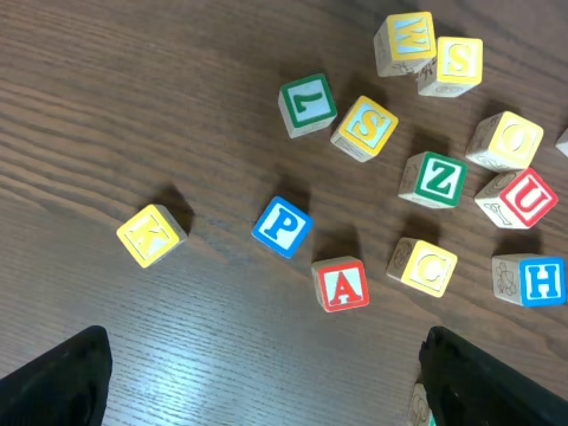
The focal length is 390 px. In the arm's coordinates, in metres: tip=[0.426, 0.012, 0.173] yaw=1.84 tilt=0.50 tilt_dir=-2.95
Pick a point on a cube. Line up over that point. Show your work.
Cube: pixel (432, 182)
Spot straight below the gripper: (250, 271)
Offset right in the picture ≈ 0.116 m
Offset up in the picture ≈ 0.061 m
Picture right, in the arm's axes = (cos(yaw), sin(yaw)) = (cos(1.84), sin(1.84)) = (-0.266, 0.964)
Picture up, in the arm's axes = (-sin(yaw), cos(yaw)) = (-0.964, -0.266)
Move = offset right × picture right + offset up × picture up = 0.116 × (-0.266, 0.964) + 0.061 × (-0.964, -0.266) = (-0.090, 0.096) m
Target = tip + move = (0.426, 0.012) + (-0.090, 0.096) = (0.336, 0.108) m
Length of the move = √((-0.090)² + 0.096²) = 0.132 m
Lined up already (within 0.02 m)? 0.132 ≥ 0.02, so no
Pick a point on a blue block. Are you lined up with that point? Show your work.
Blue block: pixel (285, 224)
Spot straight below the gripper: (250, 271)
Offset right in the picture ≈ 0.022 m
Offset up in the picture ≈ 0.033 m
Picture right, in the arm's axes = (cos(yaw), sin(yaw)) = (cos(1.84), sin(1.84)) = (-0.266, 0.964)
Picture up, in the arm's axes = (-sin(yaw), cos(yaw)) = (-0.964, -0.266)
Move = offset right × picture right + offset up × picture up = 0.022 × (-0.266, 0.964) + 0.033 × (-0.964, -0.266) = (-0.038, 0.012) m
Target = tip + move = (0.426, 0.012) + (-0.038, 0.012) = (0.388, 0.024) m
Length of the move = √((-0.038)² + 0.012²) = 0.040 m
Lined up (within 0.02 m)? 0.040 ≥ 0.02, so no
